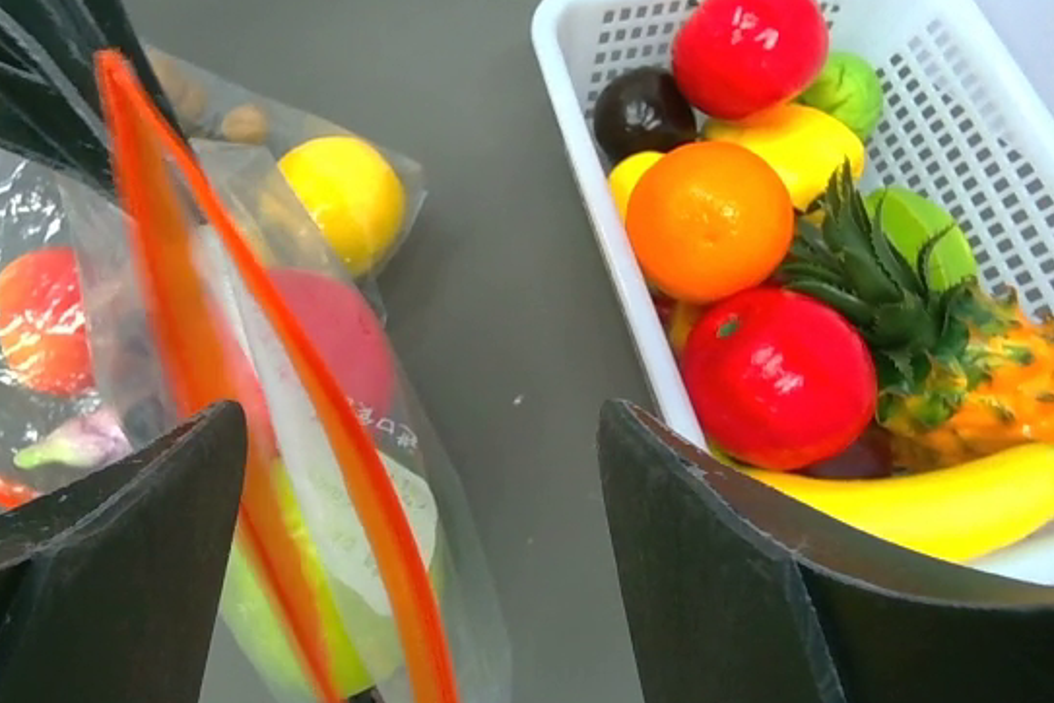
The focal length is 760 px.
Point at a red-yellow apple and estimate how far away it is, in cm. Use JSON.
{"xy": [39, 315], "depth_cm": 36.0}
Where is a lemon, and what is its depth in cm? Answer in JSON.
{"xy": [344, 193], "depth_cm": 39.7}
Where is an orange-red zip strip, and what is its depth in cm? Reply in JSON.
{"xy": [218, 368], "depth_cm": 15.6}
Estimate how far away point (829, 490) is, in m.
0.318
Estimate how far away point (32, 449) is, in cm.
38.0
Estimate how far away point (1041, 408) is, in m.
0.341
